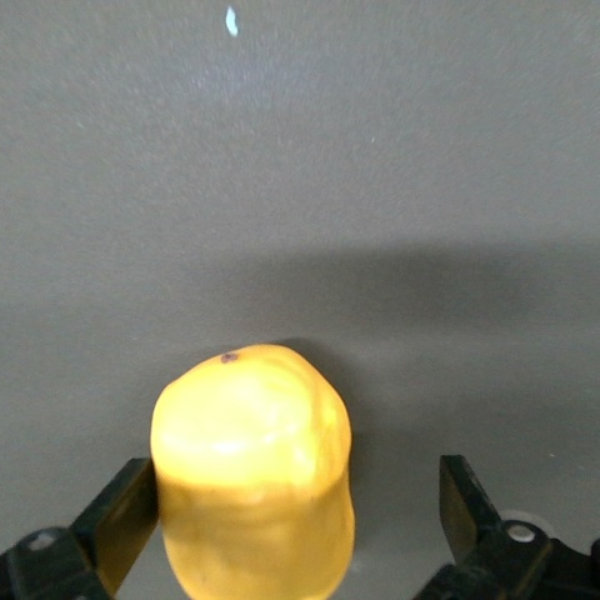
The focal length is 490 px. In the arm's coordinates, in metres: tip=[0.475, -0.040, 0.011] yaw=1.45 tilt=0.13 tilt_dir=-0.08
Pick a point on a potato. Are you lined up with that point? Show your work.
Potato: pixel (255, 469)
Where the gripper would land: (299, 488)
Offset right in the picture ≈ -0.010 m
Offset up in the picture ≈ 0.024 m
Picture right, in the arm's axes = (cos(yaw), sin(yaw)) = (cos(1.45), sin(1.45)) = (0.121, 0.993)
Picture up, in the arm's axes = (-sin(yaw), cos(yaw)) = (-0.993, 0.121)
Move = offset right × picture right + offset up × picture up = -0.010 × (0.121, 0.993) + 0.024 × (-0.993, 0.121) = (-0.025, -0.007) m
Target = tip + move = (0.475, -0.040) + (-0.025, -0.007) = (0.450, -0.047) m
Length of the move = √((-0.025)² + (-0.007)²) = 0.026 m
Lined up (within 0.02 m)? 0.026 ≥ 0.02, so no
